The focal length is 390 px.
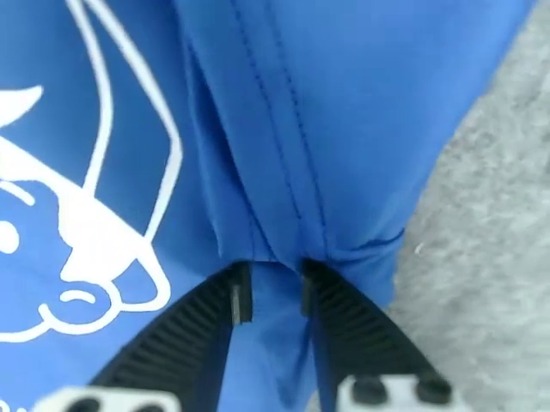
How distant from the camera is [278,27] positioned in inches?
3.78

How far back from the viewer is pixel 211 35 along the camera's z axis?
3.77 inches

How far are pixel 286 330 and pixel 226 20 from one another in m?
0.098

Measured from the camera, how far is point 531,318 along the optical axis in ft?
0.462

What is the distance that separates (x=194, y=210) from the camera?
11.7 centimetres

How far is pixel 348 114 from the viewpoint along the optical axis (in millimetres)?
104

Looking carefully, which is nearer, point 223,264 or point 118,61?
point 118,61

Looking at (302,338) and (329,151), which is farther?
(302,338)

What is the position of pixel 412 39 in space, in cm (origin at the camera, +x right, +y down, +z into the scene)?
(3.5, -4.2, 9.7)

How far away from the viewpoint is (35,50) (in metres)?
0.099

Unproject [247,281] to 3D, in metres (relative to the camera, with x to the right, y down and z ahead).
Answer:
(-0.008, 0.024, 0.122)

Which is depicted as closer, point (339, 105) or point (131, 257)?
point (339, 105)

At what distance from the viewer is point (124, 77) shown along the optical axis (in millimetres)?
102

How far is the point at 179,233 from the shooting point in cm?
12.0

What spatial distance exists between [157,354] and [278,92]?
7.1 cm

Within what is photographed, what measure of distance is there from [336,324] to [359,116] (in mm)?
55

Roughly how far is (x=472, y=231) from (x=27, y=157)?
13.8 centimetres

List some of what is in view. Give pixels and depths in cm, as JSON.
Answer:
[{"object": "blue shirt", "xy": [360, 104], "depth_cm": 10.3}, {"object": "bare grey table", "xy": [490, 258], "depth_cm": 13.1}]
